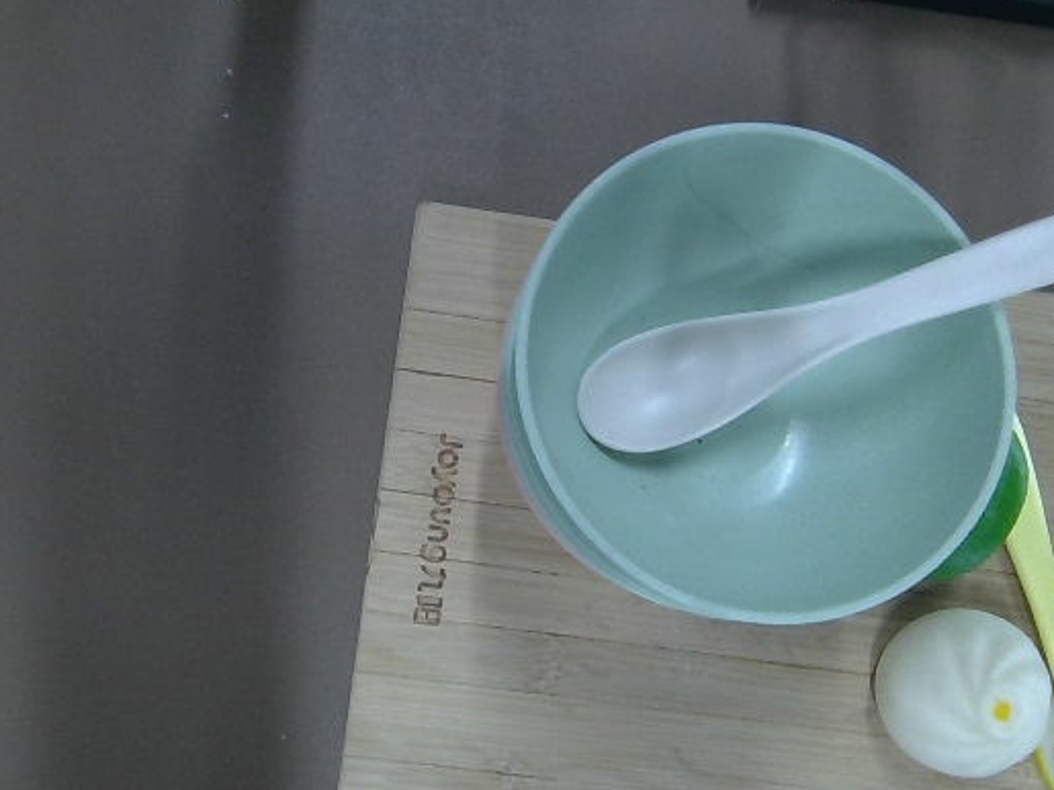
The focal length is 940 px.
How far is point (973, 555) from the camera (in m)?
0.321
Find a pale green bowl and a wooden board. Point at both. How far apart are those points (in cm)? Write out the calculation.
Pale green bowl: pixel (819, 506), depth: about 29.0 cm
Wooden board: pixel (551, 721), depth: about 35.2 cm
Difference in the image plane: about 11.4 cm
Depth difference = 35.2 - 29.0 = 6.2 cm
Distance = sqrt(difference in the image plane^2 + depth difference^2) = sqrt(11.4^2 + 6.2^2) = 13.0 cm
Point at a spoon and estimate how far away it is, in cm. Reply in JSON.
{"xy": [674, 383], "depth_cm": 29.2}
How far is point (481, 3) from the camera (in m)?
0.366
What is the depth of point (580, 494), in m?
0.283
